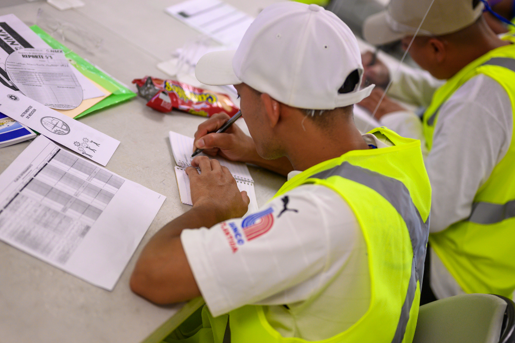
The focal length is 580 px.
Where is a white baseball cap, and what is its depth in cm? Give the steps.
Pixel: (292, 58)
Edge pixels: (203, 56), (361, 60)
Span in pixels = sqrt((361 - 203)^2 + (60 - 56)^2) = 158 px
Actual span ≈ 24.0 cm
Depth = focal length * actual span / span in pixels = 580 * 24.0 / 158 = 88.1 cm
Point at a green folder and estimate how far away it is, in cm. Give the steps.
Pixel: (91, 74)
Edge pixels: (32, 26), (121, 102)
Span in pixels = sqrt((121 - 32)^2 + (102 - 26)^2) = 117 px
Actual span ≈ 23.5 cm
Depth = focal length * actual span / span in pixels = 580 * 23.5 / 117 = 116.5 cm
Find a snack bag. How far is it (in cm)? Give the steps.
Pixel: (183, 98)
Edge pixels: (132, 82), (238, 109)
Span in pixels = sqrt((238 - 132)^2 + (109 - 82)^2) = 109 px
Actual span ≈ 22.4 cm
Depth = focal length * actual span / span in pixels = 580 * 22.4 / 109 = 119.2 cm
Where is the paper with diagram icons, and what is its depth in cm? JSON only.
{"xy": [52, 124], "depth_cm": 99.8}
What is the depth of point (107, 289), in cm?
82.8
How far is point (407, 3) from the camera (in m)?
1.320
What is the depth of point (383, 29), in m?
1.432
